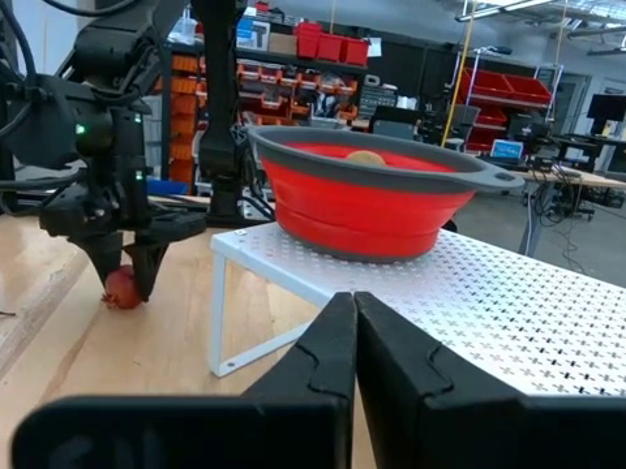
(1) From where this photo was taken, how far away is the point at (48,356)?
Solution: Looks like 0.380 meters.
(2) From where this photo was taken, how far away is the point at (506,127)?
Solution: Looks like 4.925 meters.
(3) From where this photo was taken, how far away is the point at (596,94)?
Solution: Looks like 4.881 meters.
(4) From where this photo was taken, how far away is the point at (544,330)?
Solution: Looks like 0.264 meters.
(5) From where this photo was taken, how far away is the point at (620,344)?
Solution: Looks like 0.258 meters.
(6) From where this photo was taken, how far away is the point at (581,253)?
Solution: Looks like 3.625 meters.
